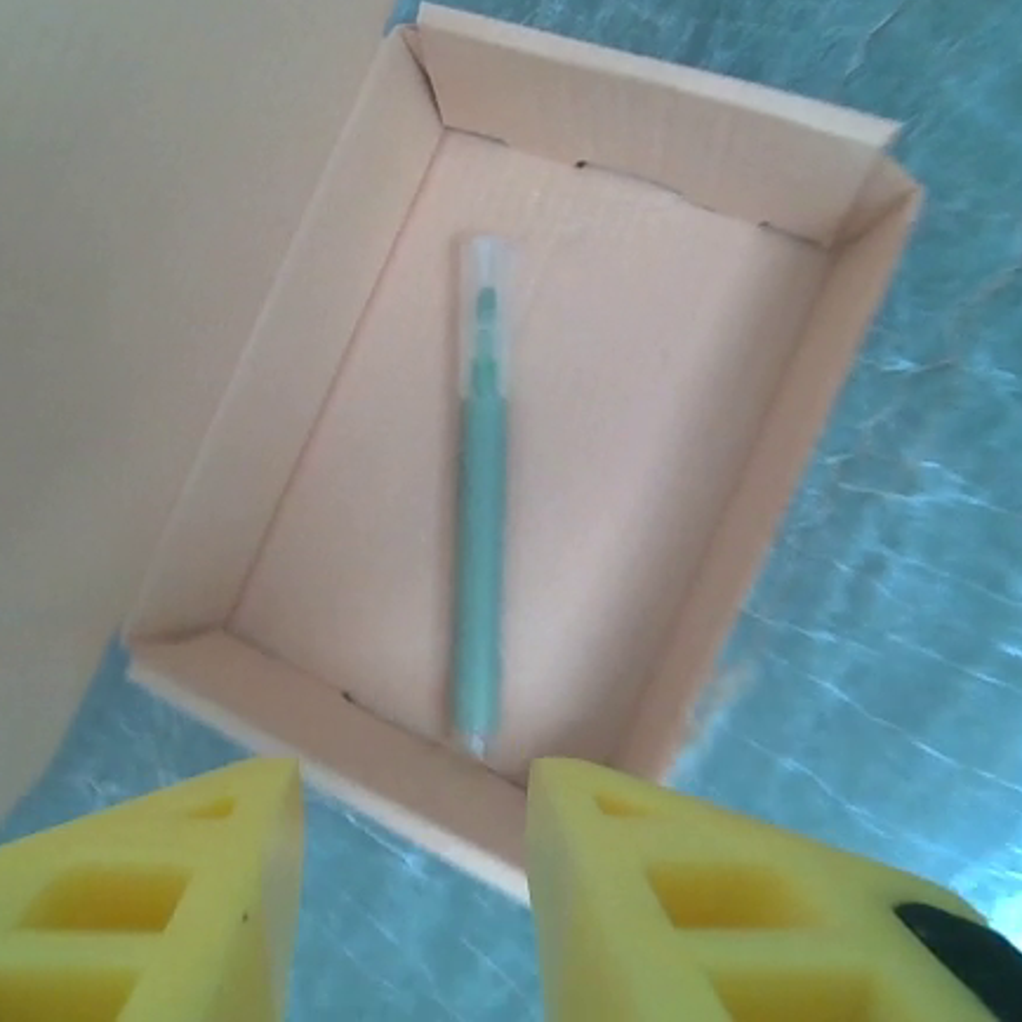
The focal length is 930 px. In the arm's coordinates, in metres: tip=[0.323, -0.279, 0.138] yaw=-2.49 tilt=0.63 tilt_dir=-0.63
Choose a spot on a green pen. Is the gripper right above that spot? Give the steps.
Green pen: pixel (488, 255)
Spot straight below the gripper: (531, 683)
Gap right in the picture: about -0.007 m
Gap up in the picture: about 0.103 m
Picture right, in the arm's axes = (cos(yaw), sin(yaw)) = (cos(-2.49), sin(-2.49)) = (-0.795, -0.606)
Picture up, in the arm's axes = (-sin(yaw), cos(yaw)) = (0.606, -0.795)
Move = gap right * picture right + gap up * picture up = -0.007 * (-0.795, -0.606) + 0.103 * (0.606, -0.795) = (0.068, -0.078) m
New position = tip + move = (0.323, -0.279) + (0.068, -0.078) = (0.391, -0.357) m
Distance to move = sqrt(0.068^2 + (-0.078)^2) = 0.103 m
Lined up (within 0.02 m)? 0.103 >= 0.02, so no
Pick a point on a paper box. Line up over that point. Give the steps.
Paper box: pixel (100, 361)
Spot straight below the gripper: (531, 683)
Gap right in the picture: about -0.062 m
Gap up in the picture: about 0.059 m
Picture right, in the arm's axes = (cos(yaw), sin(yaw)) = (cos(-2.49), sin(-2.49)) = (-0.795, -0.606)
Picture up, in the arm's axes = (-sin(yaw), cos(yaw)) = (0.606, -0.795)
Move = gap right * picture right + gap up * picture up = -0.062 * (-0.795, -0.606) + 0.059 * (0.606, -0.795) = (0.085, -0.009) m
New position = tip + move = (0.323, -0.279) + (0.085, -0.009) = (0.408, -0.288) m
Distance to move = sqrt(0.085^2 + (-0.009)^2) = 0.085 m
Lined up before moving (within 0.02 m)? 0.085 >= 0.02, so no
